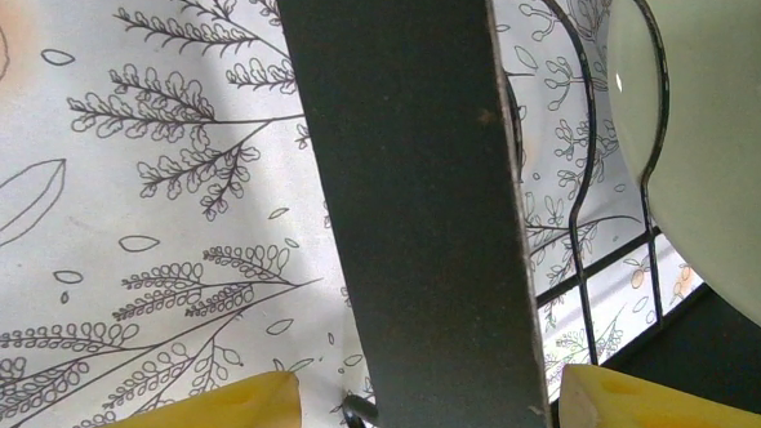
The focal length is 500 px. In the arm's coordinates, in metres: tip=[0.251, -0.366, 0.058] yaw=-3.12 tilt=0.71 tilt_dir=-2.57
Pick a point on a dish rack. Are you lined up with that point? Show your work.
Dish rack: pixel (701, 350)
Spot straight below the gripper: (426, 392)
Gap right in the picture ≈ 0.097 m
Gap up in the picture ≈ -0.014 m (measured in the arm's xy plane; from this camera angle, the point appears above the landing spot)
Picture right, in the arm's axes = (cos(yaw), sin(yaw)) = (cos(-3.12), sin(-3.12)) = (-1.000, -0.022)
Picture up, in the arm's axes = (-sin(yaw), cos(yaw)) = (0.022, -1.000)
Move = gap right × picture right + gap up × picture up = 0.097 × (-1.000, -0.022) + (-0.014) × (0.022, -1.000) = (-0.097, 0.012) m
New position = tip + move = (0.251, -0.366) + (-0.097, 0.012) = (0.154, -0.354) m
Length of the move = √((-0.097)² + 0.012²) = 0.098 m
Lined up (within 0.02 m)? 0.098 ≥ 0.02, so no
